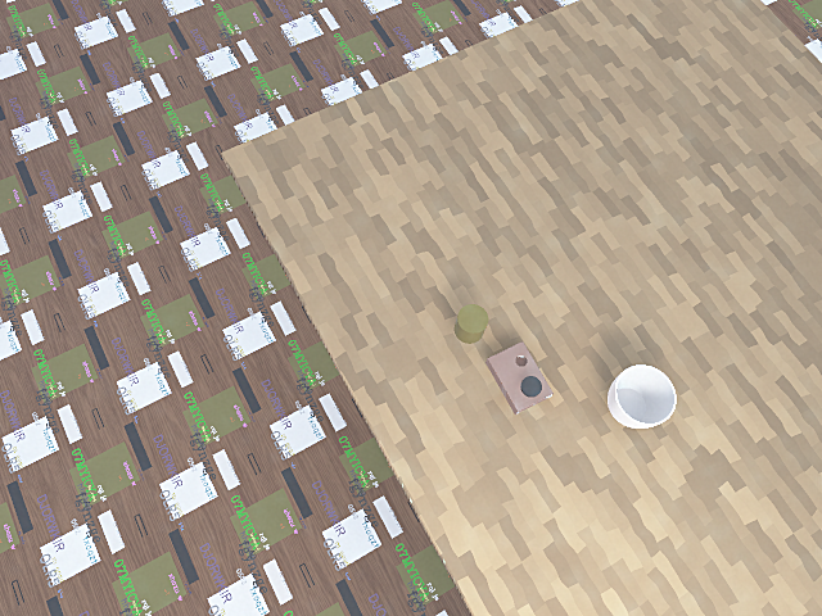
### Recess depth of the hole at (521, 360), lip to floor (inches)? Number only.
0.3

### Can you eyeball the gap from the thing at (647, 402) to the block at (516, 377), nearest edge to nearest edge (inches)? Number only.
2.9

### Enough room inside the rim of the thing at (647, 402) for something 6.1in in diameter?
Nope

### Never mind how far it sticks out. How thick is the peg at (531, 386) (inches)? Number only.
1.2

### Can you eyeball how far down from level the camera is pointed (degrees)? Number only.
69

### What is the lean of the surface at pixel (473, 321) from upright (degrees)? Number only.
90

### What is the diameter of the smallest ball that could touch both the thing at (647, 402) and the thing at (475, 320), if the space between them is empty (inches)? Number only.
7.5

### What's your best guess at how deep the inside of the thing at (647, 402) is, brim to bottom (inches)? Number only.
2.6

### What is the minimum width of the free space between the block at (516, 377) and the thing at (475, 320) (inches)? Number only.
1.3

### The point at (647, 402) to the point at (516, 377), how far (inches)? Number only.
7.6

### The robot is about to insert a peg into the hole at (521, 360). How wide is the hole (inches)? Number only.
0.7

